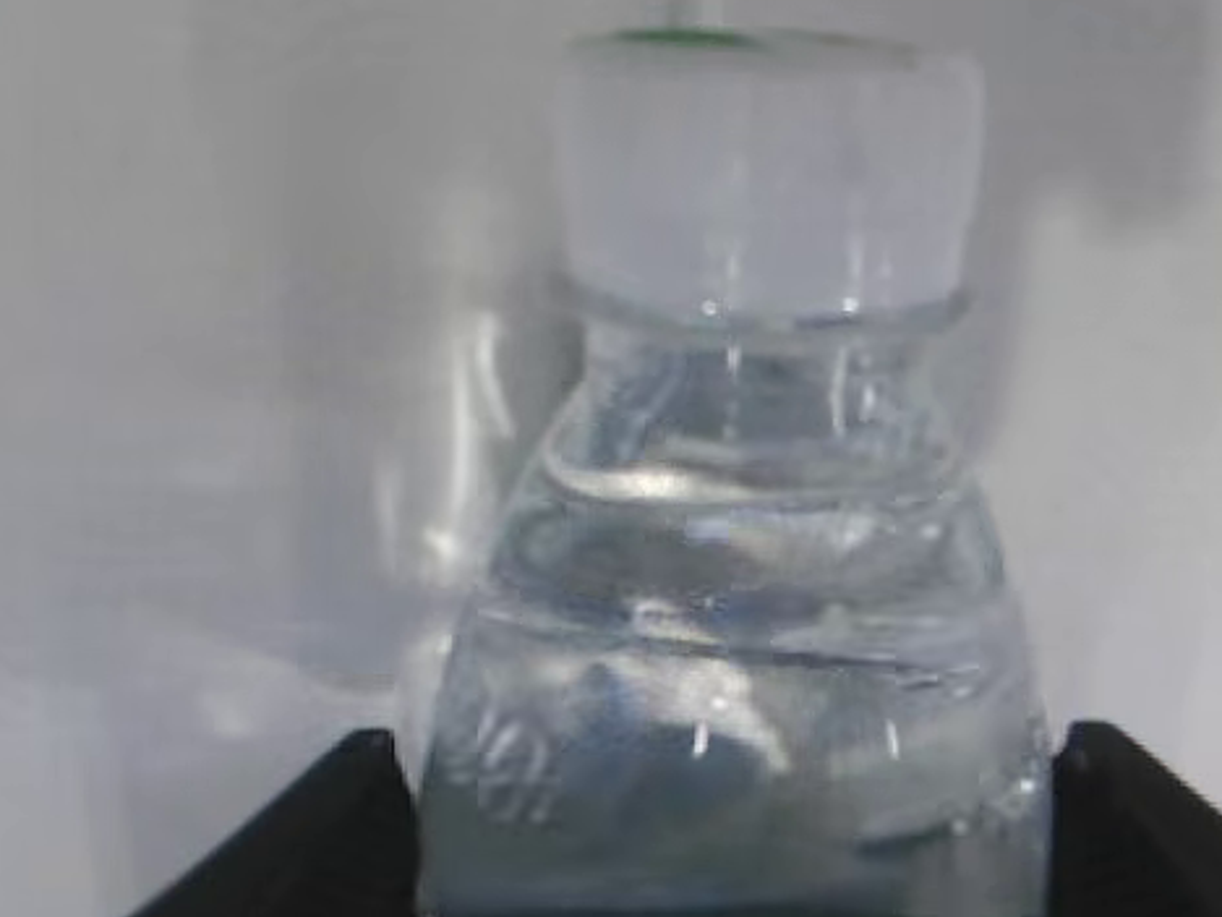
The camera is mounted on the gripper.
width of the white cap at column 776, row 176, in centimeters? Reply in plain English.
It measures about 2.7cm.
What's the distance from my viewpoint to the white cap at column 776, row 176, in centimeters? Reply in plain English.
Close to 12.3cm.
